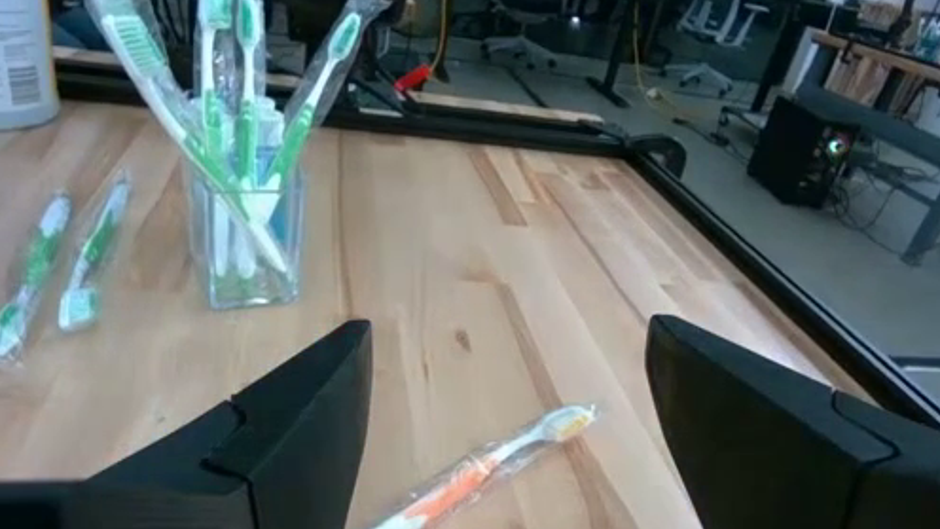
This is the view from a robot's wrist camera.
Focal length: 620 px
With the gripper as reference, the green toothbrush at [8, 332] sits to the left.
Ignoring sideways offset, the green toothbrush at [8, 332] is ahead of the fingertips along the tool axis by 179 millimetres.
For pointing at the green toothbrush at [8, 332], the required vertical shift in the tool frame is down.
